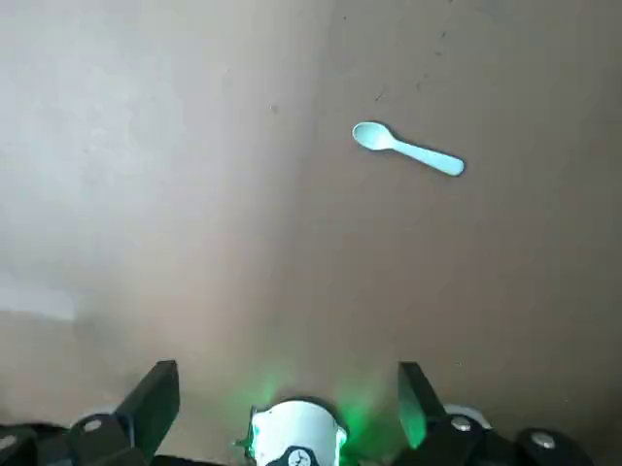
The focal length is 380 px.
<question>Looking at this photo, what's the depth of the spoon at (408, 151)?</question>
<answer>approximately 0.503 meters</answer>
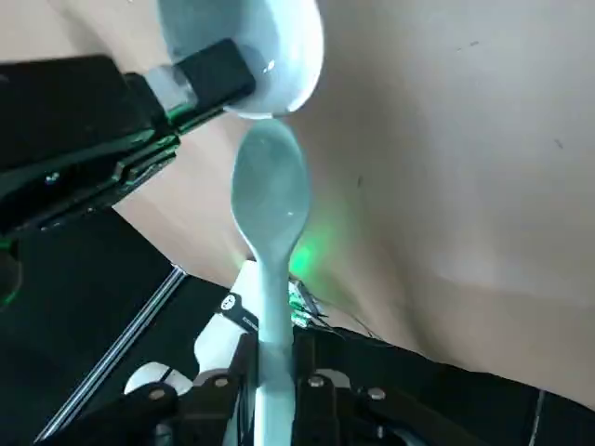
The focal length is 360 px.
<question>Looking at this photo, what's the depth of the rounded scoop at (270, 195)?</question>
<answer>approximately 0.150 meters</answer>
